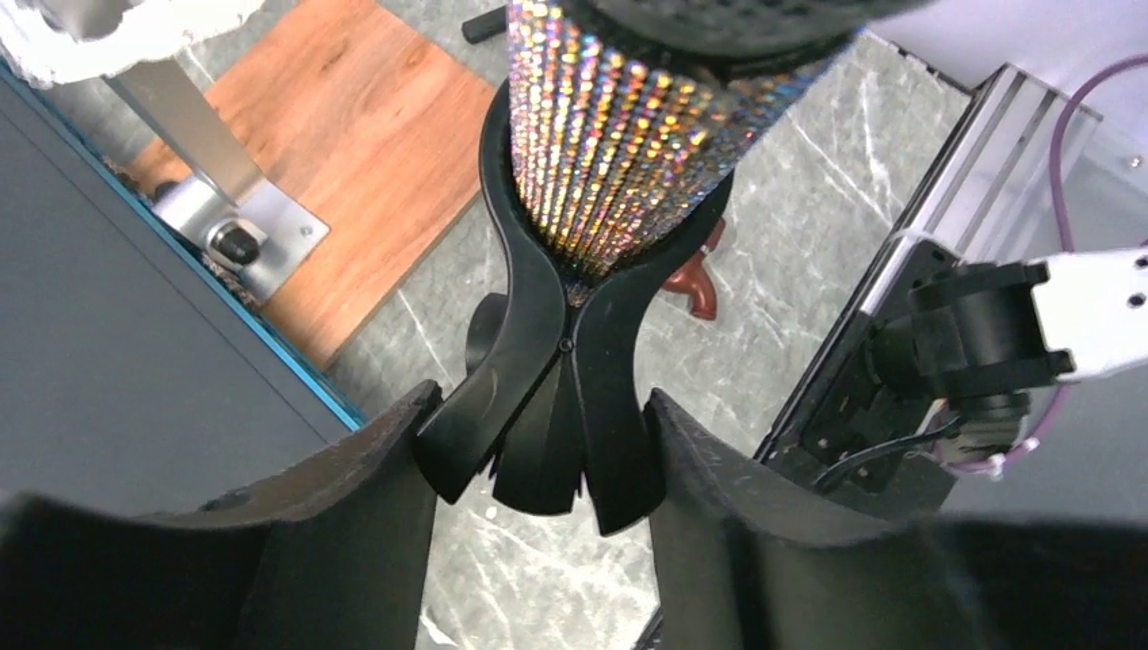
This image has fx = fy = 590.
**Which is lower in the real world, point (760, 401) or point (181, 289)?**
Point (760, 401) is lower.

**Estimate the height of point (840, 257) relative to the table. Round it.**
Its height is 0 centimeters.

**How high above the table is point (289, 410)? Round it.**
It's 6 centimeters up.

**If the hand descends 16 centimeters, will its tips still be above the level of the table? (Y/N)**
Y

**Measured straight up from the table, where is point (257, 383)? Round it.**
Its height is 6 centimeters.

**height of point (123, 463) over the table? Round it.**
Its height is 6 centimeters.

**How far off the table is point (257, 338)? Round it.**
Its height is 6 centimeters.

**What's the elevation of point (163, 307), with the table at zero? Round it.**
Its height is 6 centimeters.

